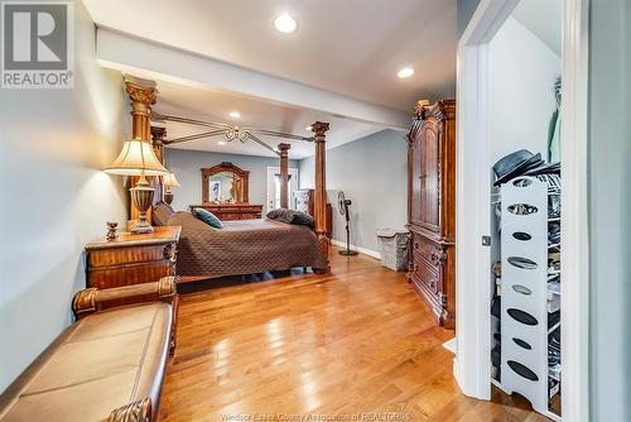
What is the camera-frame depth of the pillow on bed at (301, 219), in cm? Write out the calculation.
Edges: (291, 220), (315, 225)
Actual size across the view ≈ 35.2 cm
Size in pixels = √((315 - 291)² + (225 - 220)²) = 25 px
Focal length ≈ 250 px
Distance from the camera = focal length × actual size / size in pixels = 250 × 35.2 / 25 = 352.0 cm
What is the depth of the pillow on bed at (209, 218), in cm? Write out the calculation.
Edges: (193, 209), (223, 227)
Actual size across the view ≈ 45.9 cm
Size in pixels = √((223 - 193)² + (227 - 209)²) = 35 px
Distance from the camera = focal length × actual size / size in pixels = 250 × 45.9 / 35 = 327.9 cm
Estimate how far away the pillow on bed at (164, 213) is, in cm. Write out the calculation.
Edges: (161, 201), (161, 225)
Actual size across the view ≈ 27.8 cm
Size in pixels = 225 - 201 = 24 px
Distance from the camera = focal length × actual size / size in pixels = 250 × 27.8 / 24 = 289.6 cm
